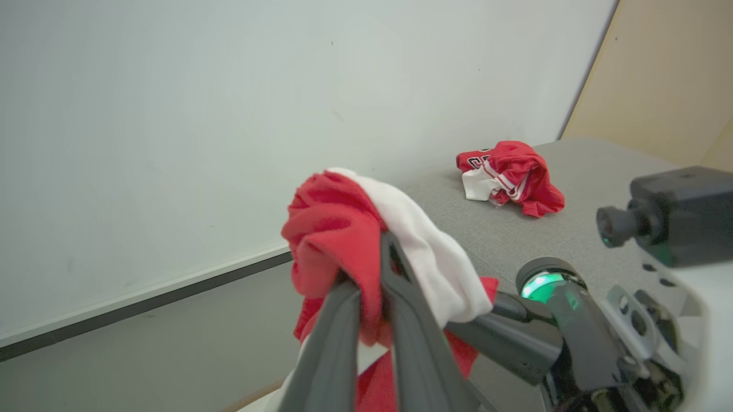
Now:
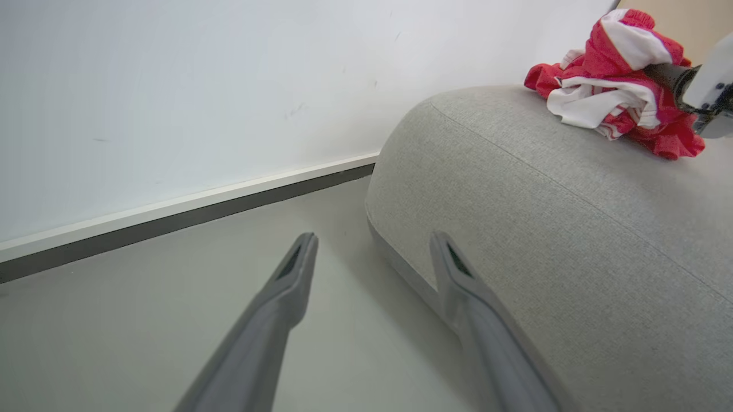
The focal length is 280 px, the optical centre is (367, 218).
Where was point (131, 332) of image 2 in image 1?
[226, 336]
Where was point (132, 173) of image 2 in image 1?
[227, 243]
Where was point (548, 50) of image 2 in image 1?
[526, 111]
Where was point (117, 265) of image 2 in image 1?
[216, 298]
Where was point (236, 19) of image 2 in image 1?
[281, 156]
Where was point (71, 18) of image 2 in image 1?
[203, 173]
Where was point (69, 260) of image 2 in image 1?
[189, 296]
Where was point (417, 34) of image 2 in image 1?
[398, 134]
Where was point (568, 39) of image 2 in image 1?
[546, 98]
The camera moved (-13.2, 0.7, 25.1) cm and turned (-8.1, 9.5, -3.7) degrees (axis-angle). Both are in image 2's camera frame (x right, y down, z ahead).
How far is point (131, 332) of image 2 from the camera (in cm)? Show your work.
Same point in image 1: (226, 336)
Lens distortion: too large to triangulate
Depth by eye ≈ 37.5 cm
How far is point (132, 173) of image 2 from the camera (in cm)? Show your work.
Same point in image 1: (227, 243)
Lens distortion: too large to triangulate
Depth by eye ≈ 41.1 cm
